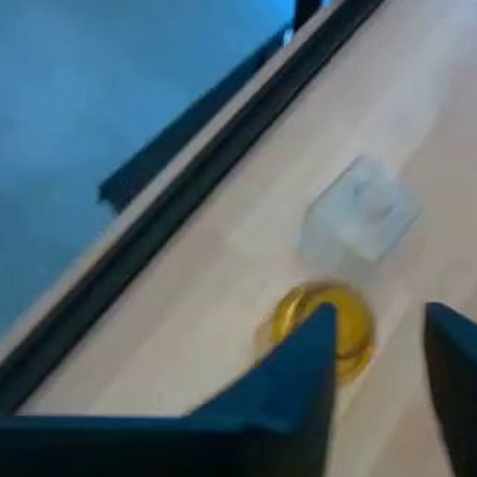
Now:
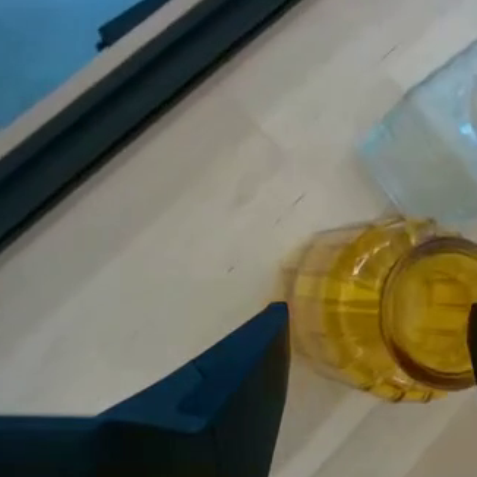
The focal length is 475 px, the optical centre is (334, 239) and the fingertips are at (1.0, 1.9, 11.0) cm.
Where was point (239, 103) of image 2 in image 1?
[213, 229]
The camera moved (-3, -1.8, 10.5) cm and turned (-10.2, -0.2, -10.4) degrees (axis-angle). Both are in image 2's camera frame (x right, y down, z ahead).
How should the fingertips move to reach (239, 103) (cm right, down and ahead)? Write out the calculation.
In image 1: (213, 229)
Lens distortion: small
Without the rotation = (213, 229) rotated by (10.2, 0.2, 10.4) degrees = (224, 121)
Shift in y = 121 - 103 = 18 px
Pixels from centre = 121 - 239 = -118 px
Depth = (focal length * move down - pixels from centre * move ahead) / shift = (475 * (-1.8) - (-118) * 10.5) / 18 = (-855 - (-1239)) / 18 = 384 / 18 = 21.3 cm
Right of the camera = (x - centre x) * depth / focal length = (239 - 334) * 21.3 / 475 = -4.3 cm
Down from the camera = (y - centre y) * depth / focal length = (103 - 239) * 21.3 / 475 = -6.1 cm
Offset = (right, down, depth) - fingertips = (-4.3, -6.1, 21.3) - (1.0, 1.9, 11.0) = (-5.3, -8.0, 10.3) cm
Between the fingers? no
